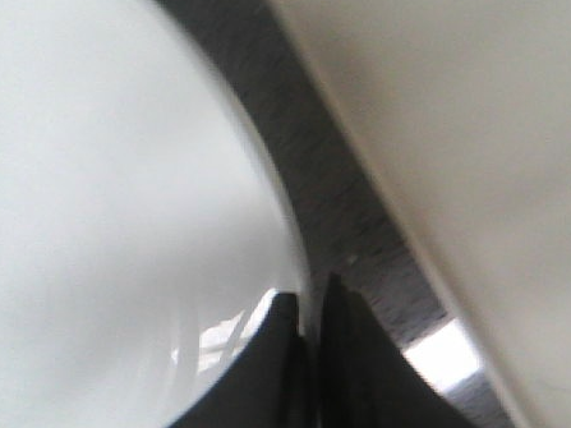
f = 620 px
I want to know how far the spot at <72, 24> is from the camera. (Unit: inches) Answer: 6.0 in
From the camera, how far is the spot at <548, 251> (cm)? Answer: 21.1 cm
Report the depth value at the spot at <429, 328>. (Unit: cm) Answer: 22.8 cm
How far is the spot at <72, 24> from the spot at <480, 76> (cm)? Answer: 13.3 cm
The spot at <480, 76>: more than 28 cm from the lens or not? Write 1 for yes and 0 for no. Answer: 0
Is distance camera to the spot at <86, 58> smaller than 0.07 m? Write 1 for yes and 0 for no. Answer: 0
